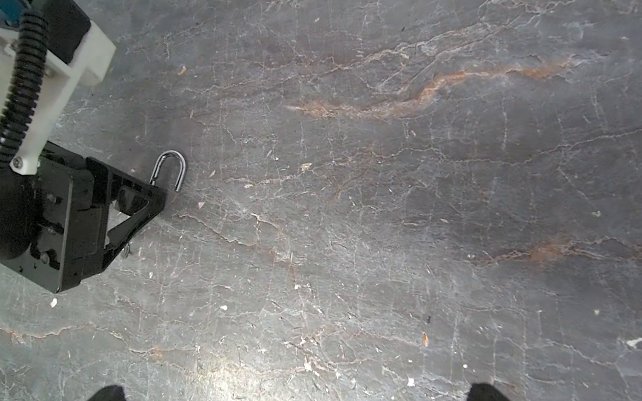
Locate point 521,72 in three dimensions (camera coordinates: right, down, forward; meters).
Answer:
(0.120, -0.072, 0.226)

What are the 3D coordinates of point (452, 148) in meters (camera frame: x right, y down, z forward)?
(0.081, -0.030, 0.230)

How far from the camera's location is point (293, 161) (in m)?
0.258

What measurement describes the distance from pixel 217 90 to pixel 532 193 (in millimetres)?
231

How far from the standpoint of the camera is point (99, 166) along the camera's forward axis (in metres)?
0.205

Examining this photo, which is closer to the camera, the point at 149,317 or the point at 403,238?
the point at 403,238

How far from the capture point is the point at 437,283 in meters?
0.219

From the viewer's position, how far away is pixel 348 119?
252 millimetres

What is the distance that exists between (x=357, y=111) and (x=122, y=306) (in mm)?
234

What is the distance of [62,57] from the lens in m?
0.184

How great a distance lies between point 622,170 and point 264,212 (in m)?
0.213

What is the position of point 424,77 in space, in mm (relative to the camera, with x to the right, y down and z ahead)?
(67, -76, 242)

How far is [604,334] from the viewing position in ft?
0.639

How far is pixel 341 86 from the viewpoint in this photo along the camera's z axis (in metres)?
0.257

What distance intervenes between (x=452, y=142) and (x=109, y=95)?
0.297m

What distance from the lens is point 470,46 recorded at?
0.777ft

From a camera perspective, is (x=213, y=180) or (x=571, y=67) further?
(x=213, y=180)

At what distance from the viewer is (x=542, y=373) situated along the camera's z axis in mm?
199

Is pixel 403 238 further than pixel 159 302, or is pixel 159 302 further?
pixel 159 302

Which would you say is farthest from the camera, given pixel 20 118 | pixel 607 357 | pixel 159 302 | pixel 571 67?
pixel 159 302

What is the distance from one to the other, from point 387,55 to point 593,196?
14.5cm

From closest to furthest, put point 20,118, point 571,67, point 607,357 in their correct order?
point 20,118 < point 607,357 < point 571,67

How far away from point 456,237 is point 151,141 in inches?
9.78
